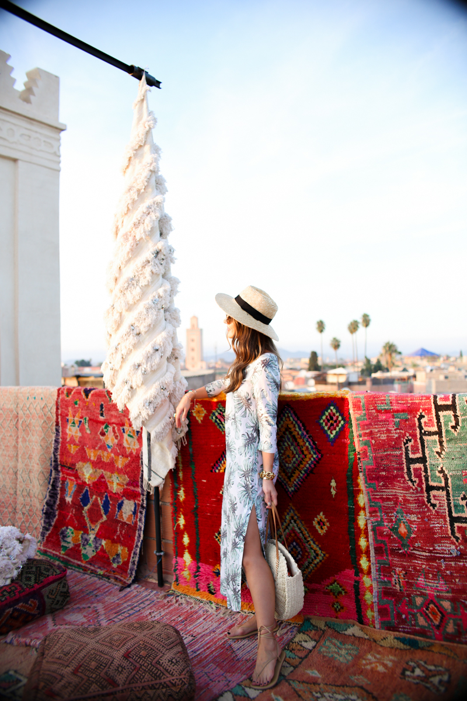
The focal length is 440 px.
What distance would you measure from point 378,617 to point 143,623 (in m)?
1.08

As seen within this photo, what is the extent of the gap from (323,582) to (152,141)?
8.20ft

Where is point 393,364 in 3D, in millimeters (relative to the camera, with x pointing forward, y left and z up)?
(70062, -25603, -2192)

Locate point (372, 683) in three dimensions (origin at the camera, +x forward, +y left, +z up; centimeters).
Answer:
(173, -55, -131)

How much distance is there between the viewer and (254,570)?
1943 mm

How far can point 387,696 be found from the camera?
5.41ft

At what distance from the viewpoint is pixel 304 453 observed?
222 cm

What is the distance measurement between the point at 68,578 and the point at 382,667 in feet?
6.67

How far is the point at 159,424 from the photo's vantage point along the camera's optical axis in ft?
7.91

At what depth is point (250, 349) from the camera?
6.88 feet

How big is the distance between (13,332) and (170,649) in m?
5.04

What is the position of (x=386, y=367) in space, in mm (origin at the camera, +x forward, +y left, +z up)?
(67438, -23477, -2648)

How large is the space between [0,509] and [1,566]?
128 cm

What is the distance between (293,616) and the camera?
202 cm

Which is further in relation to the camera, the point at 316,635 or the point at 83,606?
the point at 83,606

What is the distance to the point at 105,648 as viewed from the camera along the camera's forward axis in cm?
178

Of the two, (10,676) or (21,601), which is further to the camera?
(21,601)

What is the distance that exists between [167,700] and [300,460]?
1123mm

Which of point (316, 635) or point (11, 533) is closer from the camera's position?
point (316, 635)

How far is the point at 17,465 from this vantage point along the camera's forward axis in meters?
3.46

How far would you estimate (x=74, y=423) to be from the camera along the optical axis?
3154 millimetres
